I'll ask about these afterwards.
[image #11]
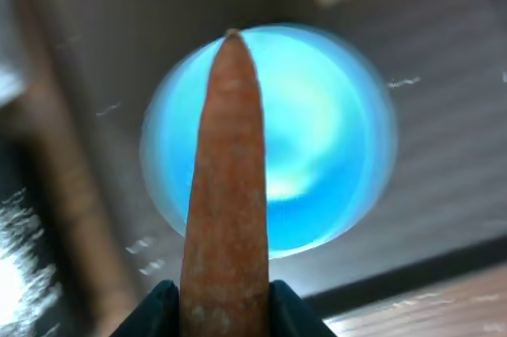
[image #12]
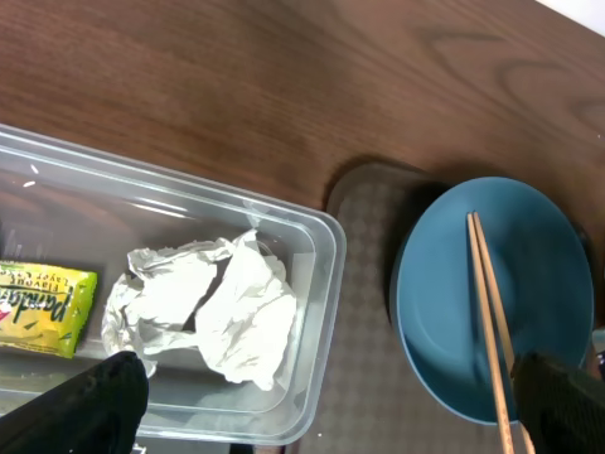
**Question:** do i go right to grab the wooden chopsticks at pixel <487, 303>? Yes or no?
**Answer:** Yes.

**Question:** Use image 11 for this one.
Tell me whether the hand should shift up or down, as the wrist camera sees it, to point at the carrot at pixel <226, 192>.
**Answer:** Up.

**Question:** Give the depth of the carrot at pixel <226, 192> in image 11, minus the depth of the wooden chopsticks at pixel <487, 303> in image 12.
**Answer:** -274 mm.

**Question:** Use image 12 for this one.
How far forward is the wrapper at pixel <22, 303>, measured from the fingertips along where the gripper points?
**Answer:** Roughly 142 mm.

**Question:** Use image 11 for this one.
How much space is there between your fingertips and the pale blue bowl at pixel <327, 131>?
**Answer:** Roughly 144 mm.

